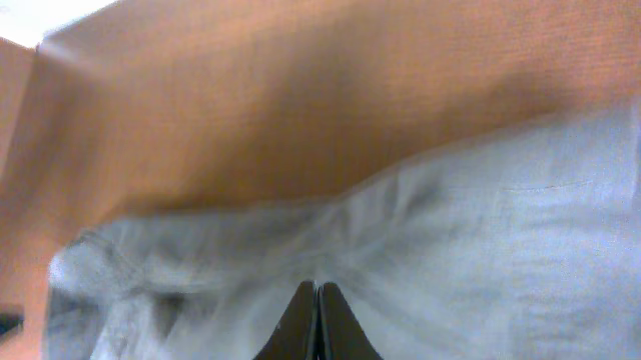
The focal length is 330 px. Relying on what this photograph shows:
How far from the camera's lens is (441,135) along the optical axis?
0.204 metres

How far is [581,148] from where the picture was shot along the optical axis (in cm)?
16.3

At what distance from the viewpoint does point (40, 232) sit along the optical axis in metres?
0.537

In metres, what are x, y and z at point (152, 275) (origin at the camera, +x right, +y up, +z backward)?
(-0.157, -0.092, -0.308)

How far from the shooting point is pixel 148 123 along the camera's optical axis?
1.328 feet

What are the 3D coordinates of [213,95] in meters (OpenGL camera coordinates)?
(-0.109, 0.088, -0.342)

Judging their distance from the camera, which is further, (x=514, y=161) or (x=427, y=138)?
(x=427, y=138)

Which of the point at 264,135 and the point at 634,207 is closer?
the point at 634,207

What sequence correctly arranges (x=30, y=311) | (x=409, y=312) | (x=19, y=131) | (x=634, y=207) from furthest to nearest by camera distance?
(x=19, y=131)
(x=30, y=311)
(x=409, y=312)
(x=634, y=207)

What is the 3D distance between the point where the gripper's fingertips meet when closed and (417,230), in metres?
0.123

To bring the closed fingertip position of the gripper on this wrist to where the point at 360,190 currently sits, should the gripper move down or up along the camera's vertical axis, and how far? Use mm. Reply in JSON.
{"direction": "up", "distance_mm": 27}

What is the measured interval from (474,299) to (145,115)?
0.413m

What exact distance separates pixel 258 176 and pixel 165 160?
15.0cm

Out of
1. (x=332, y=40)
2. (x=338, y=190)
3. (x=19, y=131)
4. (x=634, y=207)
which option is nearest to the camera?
(x=634, y=207)

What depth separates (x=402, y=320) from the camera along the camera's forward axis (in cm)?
19.8

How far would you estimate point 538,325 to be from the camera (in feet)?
0.526

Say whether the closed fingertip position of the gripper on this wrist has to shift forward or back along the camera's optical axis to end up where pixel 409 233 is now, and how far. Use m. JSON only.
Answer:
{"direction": "forward", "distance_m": 0.109}

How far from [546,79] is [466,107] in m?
0.042

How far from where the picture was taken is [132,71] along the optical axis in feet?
1.503

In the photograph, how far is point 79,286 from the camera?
347 millimetres

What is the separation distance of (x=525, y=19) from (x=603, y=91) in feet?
0.198

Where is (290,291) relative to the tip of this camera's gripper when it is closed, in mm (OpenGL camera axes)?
(-20, -49, -146)

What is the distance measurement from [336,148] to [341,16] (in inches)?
4.44

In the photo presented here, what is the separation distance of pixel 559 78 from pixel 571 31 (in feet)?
0.089

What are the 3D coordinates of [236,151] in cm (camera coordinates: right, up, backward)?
(-7.6, 2.6, -30.6)

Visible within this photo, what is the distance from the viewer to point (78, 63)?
1.916 ft

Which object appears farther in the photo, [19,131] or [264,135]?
[19,131]
